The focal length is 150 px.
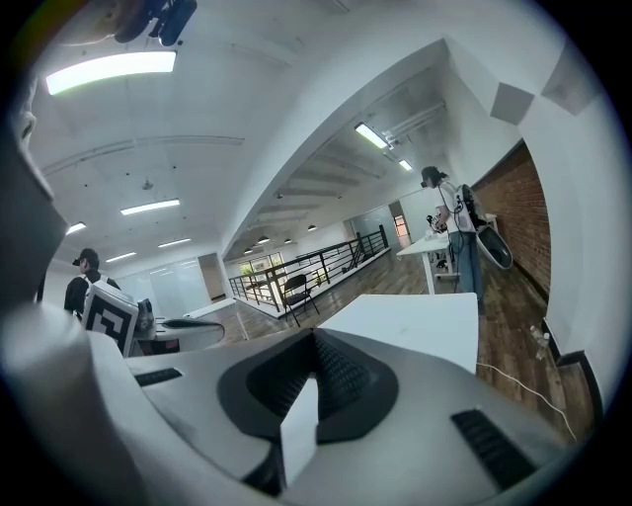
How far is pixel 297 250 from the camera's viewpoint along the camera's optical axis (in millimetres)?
3661

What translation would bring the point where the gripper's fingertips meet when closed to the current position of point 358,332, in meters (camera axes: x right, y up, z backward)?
(0.160, -0.236, -0.386)

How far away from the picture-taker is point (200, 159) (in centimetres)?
169.8

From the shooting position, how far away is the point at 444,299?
1.467ft

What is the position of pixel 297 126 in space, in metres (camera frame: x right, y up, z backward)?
(-0.170, 1.139, -1.095)

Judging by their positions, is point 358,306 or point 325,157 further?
point 325,157

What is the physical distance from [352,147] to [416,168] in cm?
184.9

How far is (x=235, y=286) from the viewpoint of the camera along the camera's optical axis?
3409mm

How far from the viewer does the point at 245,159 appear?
1.909 m

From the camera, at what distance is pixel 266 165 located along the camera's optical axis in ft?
5.169

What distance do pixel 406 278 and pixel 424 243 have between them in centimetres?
99.0

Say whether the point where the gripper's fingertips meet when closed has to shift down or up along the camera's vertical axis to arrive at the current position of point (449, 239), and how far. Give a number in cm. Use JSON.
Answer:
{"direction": "up", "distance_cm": 17.3}

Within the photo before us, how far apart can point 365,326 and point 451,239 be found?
123.6 centimetres

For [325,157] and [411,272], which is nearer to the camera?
[411,272]

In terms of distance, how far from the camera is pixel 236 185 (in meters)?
2.359

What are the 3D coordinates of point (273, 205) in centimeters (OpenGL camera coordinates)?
(-109.4, 120.0, -355.9)

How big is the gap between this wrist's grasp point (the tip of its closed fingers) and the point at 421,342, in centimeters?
42.0

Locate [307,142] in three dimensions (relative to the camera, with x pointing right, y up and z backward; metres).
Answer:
(-0.078, 0.950, -1.114)

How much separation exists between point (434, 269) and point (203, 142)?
3835 millimetres

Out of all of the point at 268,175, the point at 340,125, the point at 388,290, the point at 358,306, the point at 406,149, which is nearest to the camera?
the point at 358,306

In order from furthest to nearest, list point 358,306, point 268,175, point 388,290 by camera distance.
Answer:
point 388,290
point 268,175
point 358,306

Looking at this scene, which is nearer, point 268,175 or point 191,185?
point 268,175

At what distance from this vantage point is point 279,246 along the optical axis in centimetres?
371.7

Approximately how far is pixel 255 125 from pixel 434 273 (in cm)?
330.5

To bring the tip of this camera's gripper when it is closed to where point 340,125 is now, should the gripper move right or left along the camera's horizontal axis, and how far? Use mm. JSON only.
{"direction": "right", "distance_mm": 197}

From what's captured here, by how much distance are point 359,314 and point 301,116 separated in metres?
1.562

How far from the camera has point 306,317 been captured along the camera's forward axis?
7.210ft
